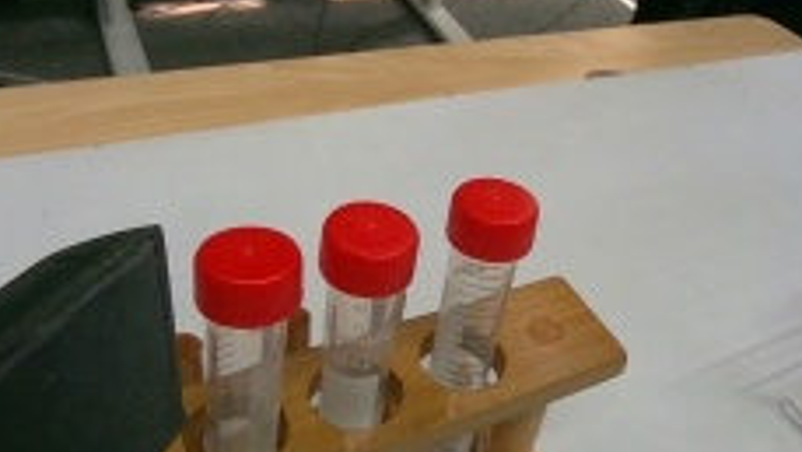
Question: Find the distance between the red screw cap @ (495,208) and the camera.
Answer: 17.6 cm

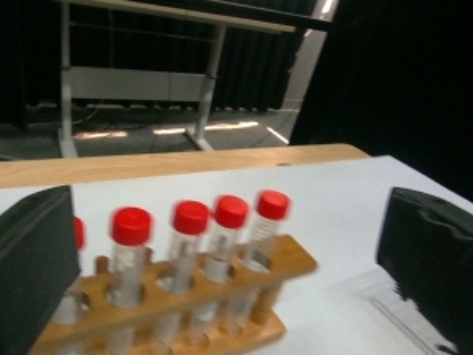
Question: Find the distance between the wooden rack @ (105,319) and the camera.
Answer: 17.5 cm

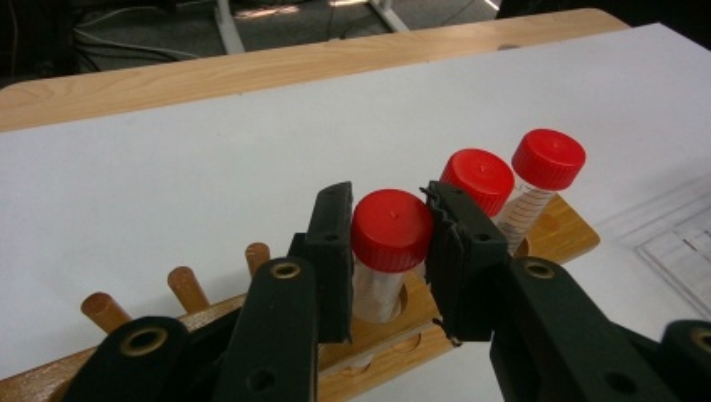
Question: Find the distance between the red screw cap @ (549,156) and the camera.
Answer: 11.7 cm

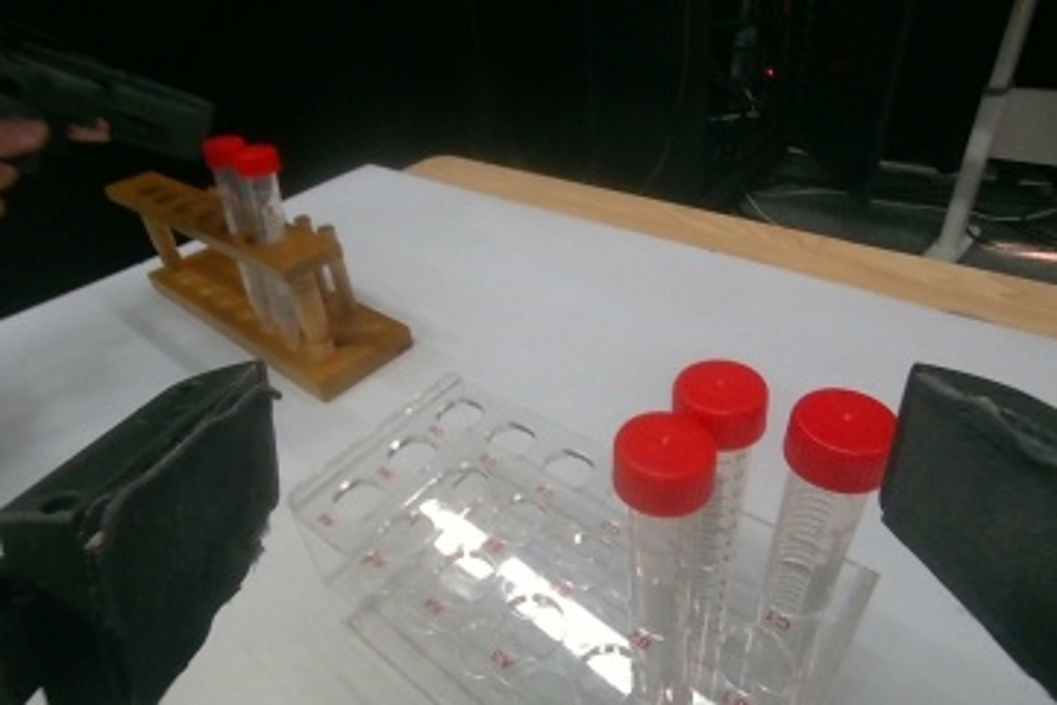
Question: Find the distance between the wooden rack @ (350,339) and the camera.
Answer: 38.3 cm

